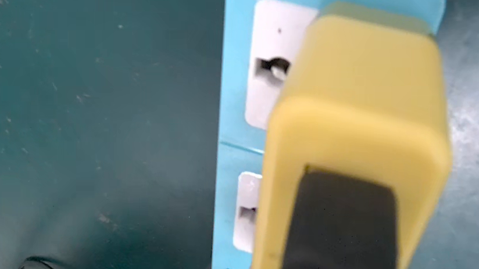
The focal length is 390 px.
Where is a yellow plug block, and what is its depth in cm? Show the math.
Position in the image: (361, 110)
Opposite edges: (266, 142), (450, 164)
Apparent span = √((450 - 266)² + (164 - 142)²) = 185 px
Physical span ≈ 3.0 cm
Depth = focal length · physical span / apparent span = 390 · 3.0 / 185 = 6.3 cm
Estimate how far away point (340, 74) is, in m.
0.07
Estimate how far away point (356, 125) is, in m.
0.06
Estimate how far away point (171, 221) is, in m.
0.19
